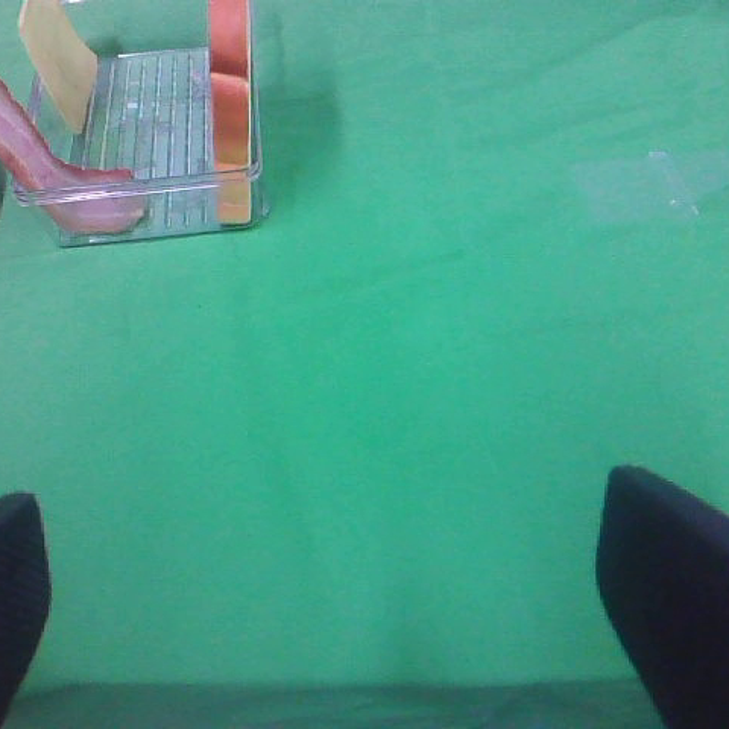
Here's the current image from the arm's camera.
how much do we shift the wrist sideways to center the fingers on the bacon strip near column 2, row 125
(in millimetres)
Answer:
left 149 millimetres
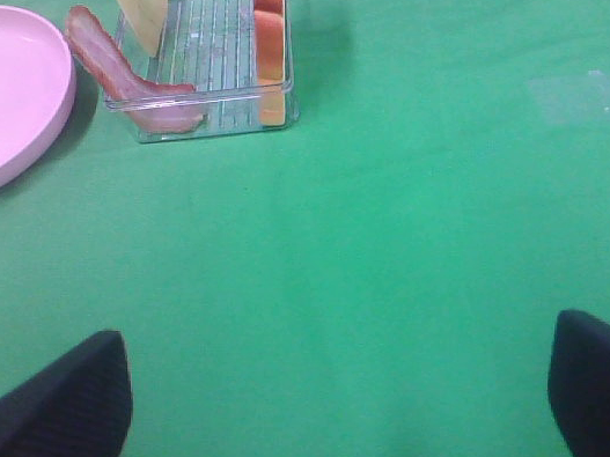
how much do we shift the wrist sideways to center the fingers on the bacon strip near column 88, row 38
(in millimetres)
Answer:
left 152 millimetres
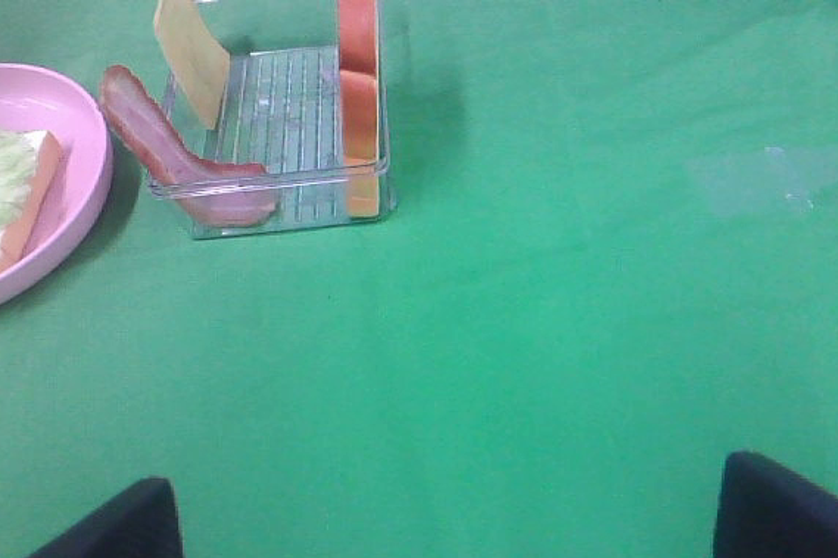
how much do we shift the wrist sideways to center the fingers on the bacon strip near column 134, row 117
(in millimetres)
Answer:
left 150 millimetres
